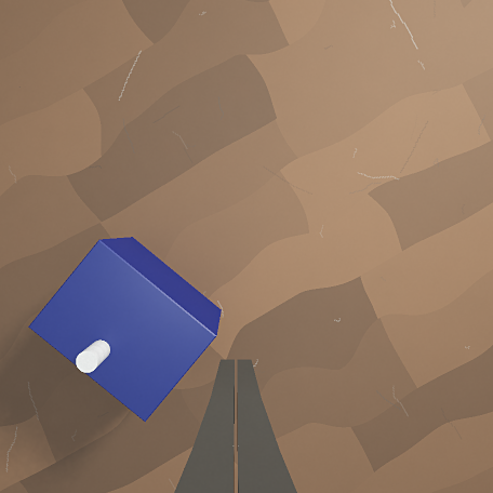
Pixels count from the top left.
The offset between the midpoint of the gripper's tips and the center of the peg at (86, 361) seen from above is 2 inches.
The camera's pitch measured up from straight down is 3 degrees.
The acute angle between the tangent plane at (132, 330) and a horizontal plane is 0 degrees.
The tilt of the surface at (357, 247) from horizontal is 0 degrees.
